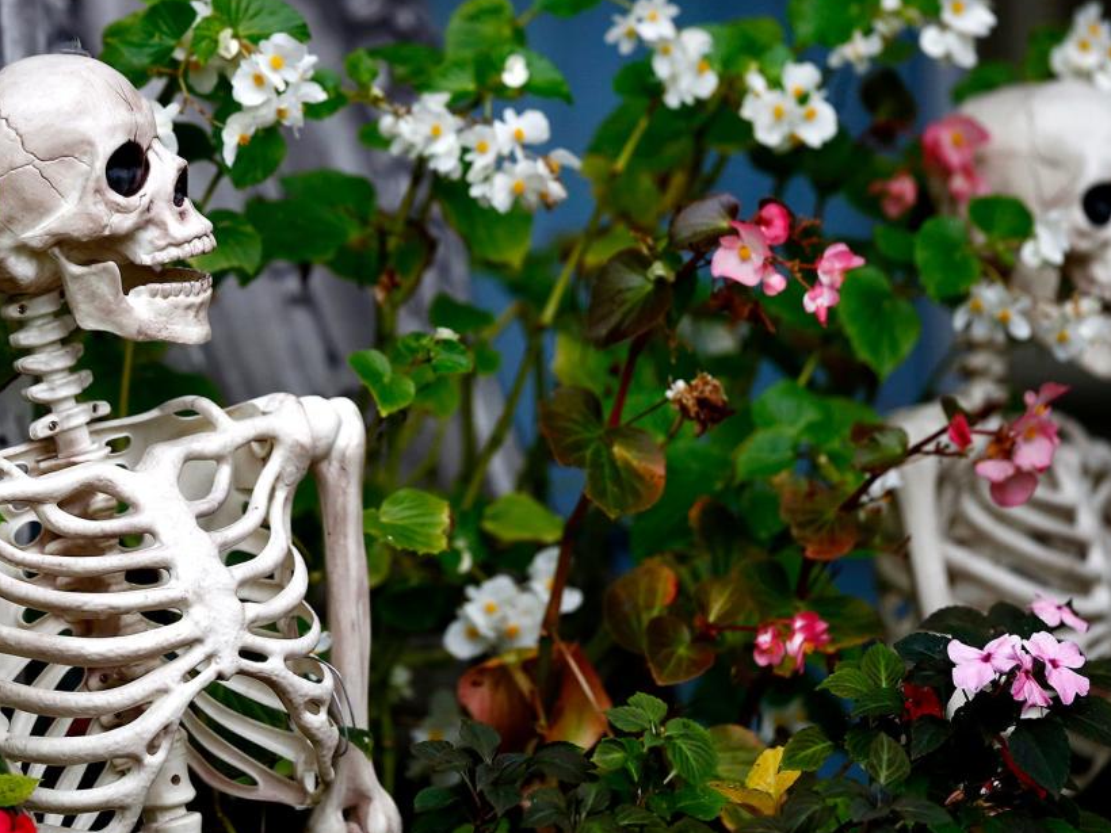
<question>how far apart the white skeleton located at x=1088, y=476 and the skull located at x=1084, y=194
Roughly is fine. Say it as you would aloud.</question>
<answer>One hundred twenty-four millimetres</answer>
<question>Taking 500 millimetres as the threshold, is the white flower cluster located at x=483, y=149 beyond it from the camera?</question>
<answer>Yes</answer>
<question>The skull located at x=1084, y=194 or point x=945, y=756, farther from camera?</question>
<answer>The skull located at x=1084, y=194</answer>
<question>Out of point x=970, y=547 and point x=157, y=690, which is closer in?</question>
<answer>Point x=157, y=690</answer>
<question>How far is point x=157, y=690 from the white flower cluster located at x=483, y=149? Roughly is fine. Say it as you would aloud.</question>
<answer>Three hundred four millimetres</answer>
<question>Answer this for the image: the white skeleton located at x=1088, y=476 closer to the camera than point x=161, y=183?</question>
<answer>No</answer>
